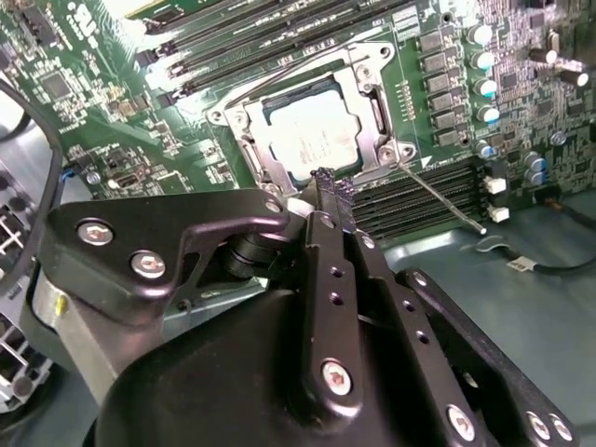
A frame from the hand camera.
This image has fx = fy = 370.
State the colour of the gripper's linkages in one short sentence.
The gripper's linkages are black.

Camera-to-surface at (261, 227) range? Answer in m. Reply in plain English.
Measured from the camera, the surface at (261, 227) is 0.104 m away.

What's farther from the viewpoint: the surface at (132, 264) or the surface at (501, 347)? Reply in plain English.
Checking the surface at (132, 264) against the surface at (501, 347), the farther from the camera turns out to be the surface at (501, 347).

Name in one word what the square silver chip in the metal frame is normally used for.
Computing

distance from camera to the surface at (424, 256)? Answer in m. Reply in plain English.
The range from the camera to the surface at (424, 256) is 0.235 m.

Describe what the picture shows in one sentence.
A black robotic gripper reaches over a green computer motherboard with a processor in its open socket and several long memory slots beside it.

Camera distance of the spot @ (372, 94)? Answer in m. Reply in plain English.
By my estimate, the spot @ (372, 94) is 0.194 m from the camera.

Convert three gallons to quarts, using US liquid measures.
12 quarts

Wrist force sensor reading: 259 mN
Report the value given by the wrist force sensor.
259 mN

